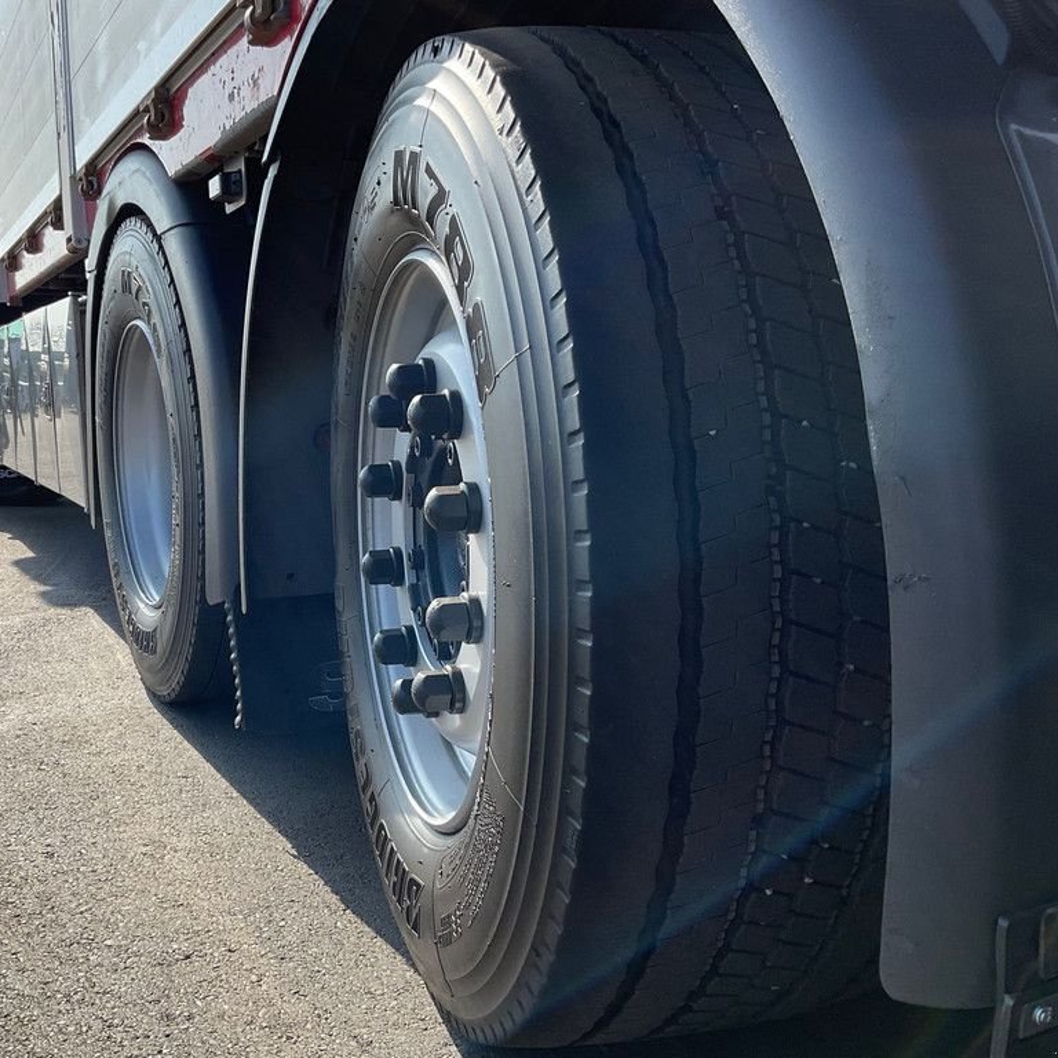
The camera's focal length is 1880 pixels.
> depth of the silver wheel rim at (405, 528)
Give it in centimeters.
222.0 cm.
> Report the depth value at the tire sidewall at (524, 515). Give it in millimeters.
1771 mm.
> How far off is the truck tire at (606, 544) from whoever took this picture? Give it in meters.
1.701 m.
